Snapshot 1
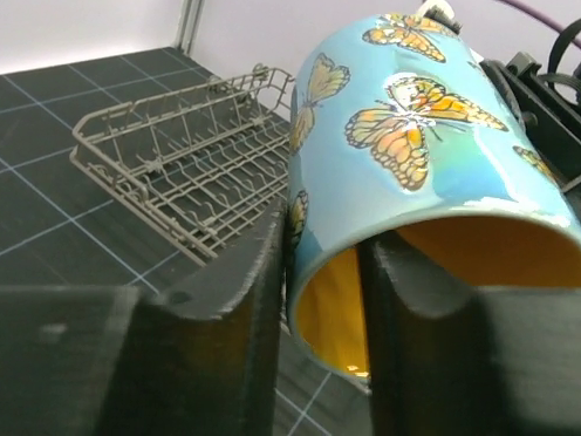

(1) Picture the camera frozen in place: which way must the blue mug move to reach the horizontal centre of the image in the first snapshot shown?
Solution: left
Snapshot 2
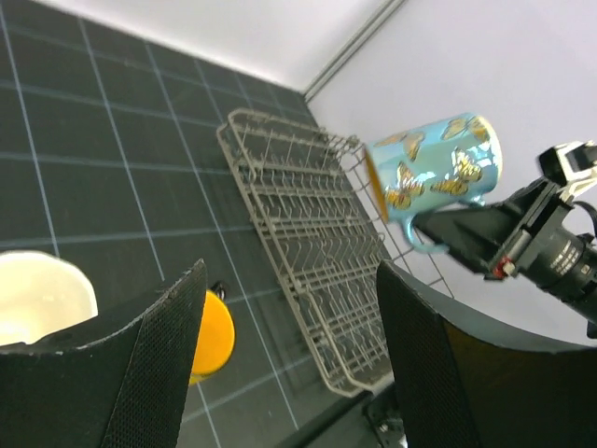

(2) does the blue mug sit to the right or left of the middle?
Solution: right
